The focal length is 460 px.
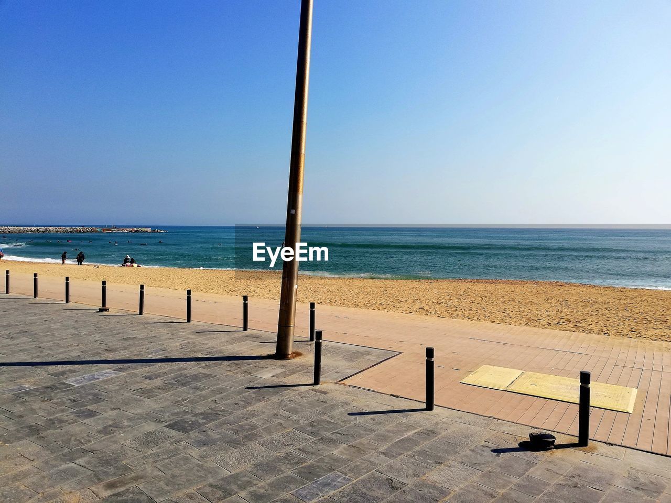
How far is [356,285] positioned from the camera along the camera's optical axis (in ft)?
95.0

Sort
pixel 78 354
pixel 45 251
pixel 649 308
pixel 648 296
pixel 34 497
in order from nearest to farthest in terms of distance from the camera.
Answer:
1. pixel 34 497
2. pixel 78 354
3. pixel 649 308
4. pixel 648 296
5. pixel 45 251

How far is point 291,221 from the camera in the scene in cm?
913

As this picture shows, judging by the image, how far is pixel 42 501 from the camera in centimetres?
414

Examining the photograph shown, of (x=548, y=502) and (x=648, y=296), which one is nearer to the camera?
(x=548, y=502)

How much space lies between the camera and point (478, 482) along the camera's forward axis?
4617mm

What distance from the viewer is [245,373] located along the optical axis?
816 cm

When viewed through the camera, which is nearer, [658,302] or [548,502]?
[548,502]

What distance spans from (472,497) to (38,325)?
464 inches

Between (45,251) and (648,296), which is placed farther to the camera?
(45,251)

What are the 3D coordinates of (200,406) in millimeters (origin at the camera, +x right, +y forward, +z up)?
(-1939, 6594, -2225)

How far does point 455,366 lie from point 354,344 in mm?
2562

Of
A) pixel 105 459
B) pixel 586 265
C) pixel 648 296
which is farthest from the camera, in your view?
pixel 586 265

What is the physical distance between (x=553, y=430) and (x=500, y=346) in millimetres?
4987

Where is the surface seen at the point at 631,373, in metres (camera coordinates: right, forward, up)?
(5.62, 8.73, -2.32)

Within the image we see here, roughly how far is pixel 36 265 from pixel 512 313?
40.0 m

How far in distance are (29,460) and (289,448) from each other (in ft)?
9.08

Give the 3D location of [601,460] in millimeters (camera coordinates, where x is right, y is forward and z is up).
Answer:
(2986, 5164, -2350)

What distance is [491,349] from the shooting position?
10.5 meters

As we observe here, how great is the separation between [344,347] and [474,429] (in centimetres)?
468

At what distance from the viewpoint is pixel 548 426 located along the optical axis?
244 inches

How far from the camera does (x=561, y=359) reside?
9797mm

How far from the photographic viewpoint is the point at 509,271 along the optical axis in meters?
44.3
